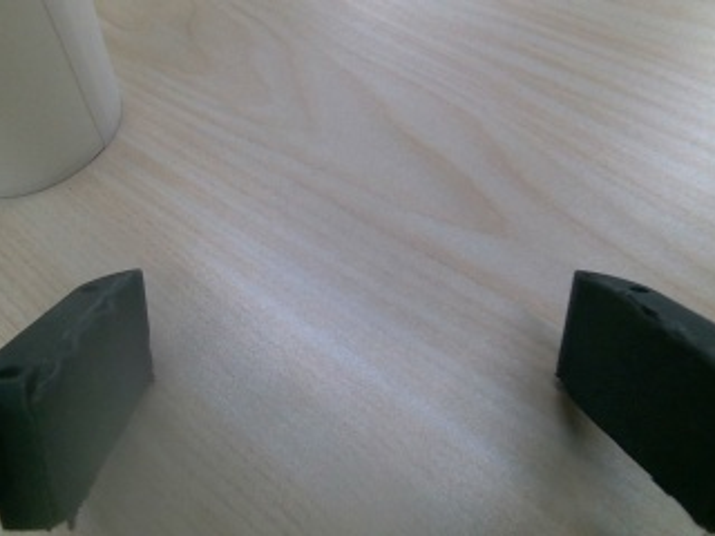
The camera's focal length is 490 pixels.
[request] Tell me which of point (655, 52) and point (327, 416) sits nearer to the lens. Return JSON.
[reply] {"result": "point (327, 416)"}
[request] Need to know how much deeper point (662, 39) is than point (640, 331). Measure in centimetres. Return JSON.
[reply] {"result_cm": 8.8}
[request] Tell me how far it is between point (662, 39) and point (322, 369). Measure in centimetres. Return JSON.
[reply] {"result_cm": 15.1}
[request] How far off is point (322, 369) from whoever took this picture in centimetres? Return JSON.
[reply] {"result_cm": 10.2}
[request] Estimate the distance between the camera and point (284, 88). Measure in centimetres. Return JSON.
[reply] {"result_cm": 14.0}
